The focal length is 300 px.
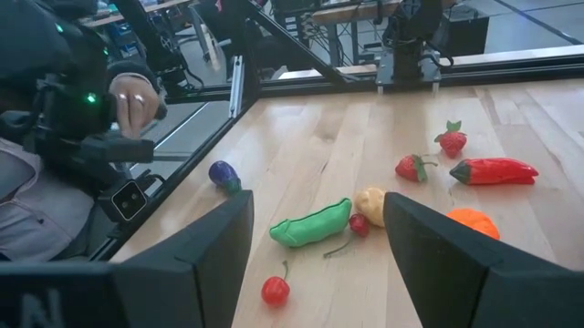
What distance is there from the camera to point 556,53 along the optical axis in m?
0.598

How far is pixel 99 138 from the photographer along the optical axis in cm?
34.1

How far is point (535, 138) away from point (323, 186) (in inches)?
11.94

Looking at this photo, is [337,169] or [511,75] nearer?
[337,169]

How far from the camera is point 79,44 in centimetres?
31.4

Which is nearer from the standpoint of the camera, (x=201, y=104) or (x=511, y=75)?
(x=511, y=75)

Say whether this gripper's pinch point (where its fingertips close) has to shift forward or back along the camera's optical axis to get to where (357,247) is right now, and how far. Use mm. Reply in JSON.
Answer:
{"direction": "forward", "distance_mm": 203}

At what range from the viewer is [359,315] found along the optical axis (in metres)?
0.251

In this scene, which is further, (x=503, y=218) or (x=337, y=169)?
(x=337, y=169)

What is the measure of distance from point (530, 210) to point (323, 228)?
220 millimetres

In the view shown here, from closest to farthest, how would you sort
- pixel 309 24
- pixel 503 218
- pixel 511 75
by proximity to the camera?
pixel 503 218 < pixel 511 75 < pixel 309 24

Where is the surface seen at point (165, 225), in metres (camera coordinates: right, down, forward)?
(-0.171, 0.087, 0.402)

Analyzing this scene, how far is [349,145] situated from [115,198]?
13.76 inches

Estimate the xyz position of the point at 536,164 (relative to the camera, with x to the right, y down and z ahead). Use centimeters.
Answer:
(30.6, 0.3, 36.3)

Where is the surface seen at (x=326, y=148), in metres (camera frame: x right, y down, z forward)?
(0.059, -0.023, 0.492)

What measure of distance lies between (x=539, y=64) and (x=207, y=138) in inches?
26.49

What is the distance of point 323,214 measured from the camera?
0.320 metres

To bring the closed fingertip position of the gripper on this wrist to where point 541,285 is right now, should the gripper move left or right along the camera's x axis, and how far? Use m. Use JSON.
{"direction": "right", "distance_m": 0.029}

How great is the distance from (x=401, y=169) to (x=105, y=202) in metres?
0.390

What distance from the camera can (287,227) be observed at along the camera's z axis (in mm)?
316

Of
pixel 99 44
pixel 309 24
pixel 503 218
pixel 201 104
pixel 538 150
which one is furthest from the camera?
pixel 309 24

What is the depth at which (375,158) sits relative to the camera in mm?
438

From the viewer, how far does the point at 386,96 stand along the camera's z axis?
0.618 metres

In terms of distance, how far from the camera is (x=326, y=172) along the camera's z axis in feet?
1.422

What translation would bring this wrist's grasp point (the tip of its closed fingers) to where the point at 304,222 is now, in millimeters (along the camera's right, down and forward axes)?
(4, 47, 208)

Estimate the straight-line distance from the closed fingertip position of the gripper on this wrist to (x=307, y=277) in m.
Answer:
0.208

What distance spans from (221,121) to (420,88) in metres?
0.436
